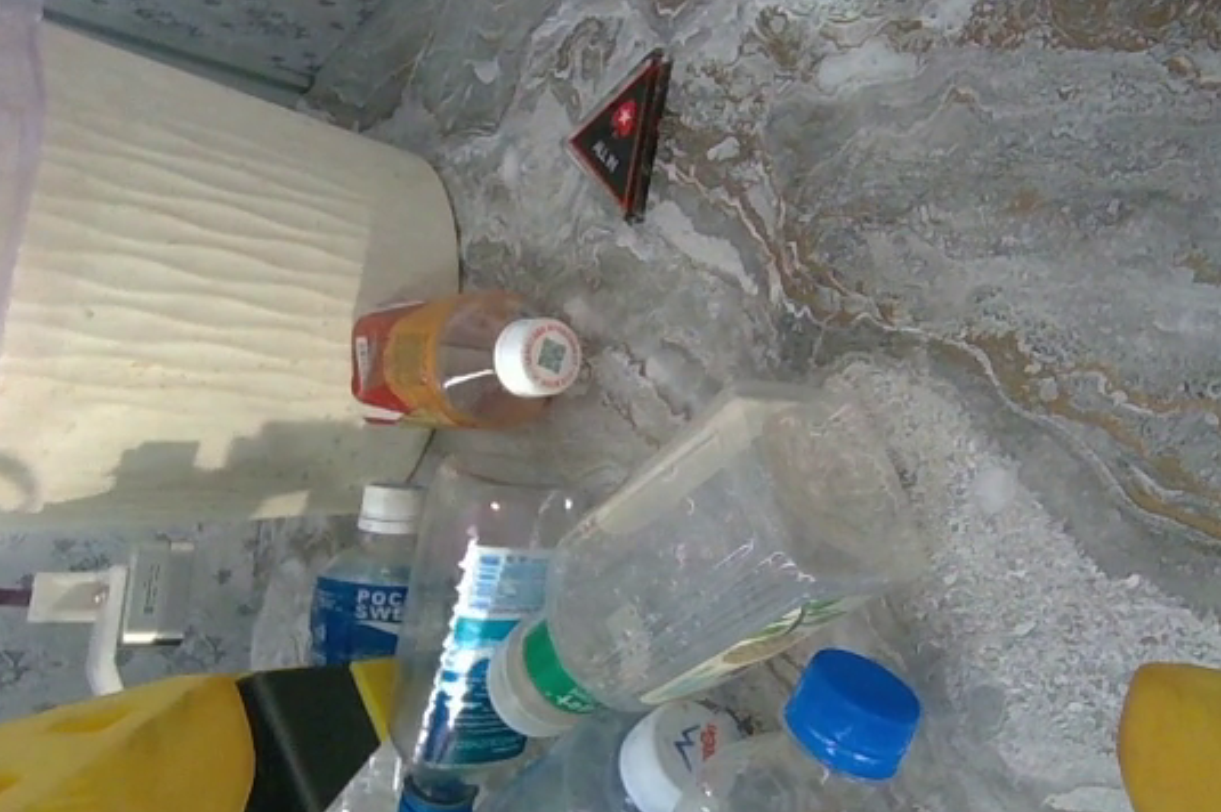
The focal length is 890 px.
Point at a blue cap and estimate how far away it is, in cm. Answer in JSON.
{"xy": [852, 712], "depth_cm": 21.0}
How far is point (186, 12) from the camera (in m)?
0.676
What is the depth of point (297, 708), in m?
0.341
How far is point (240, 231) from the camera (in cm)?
39.6
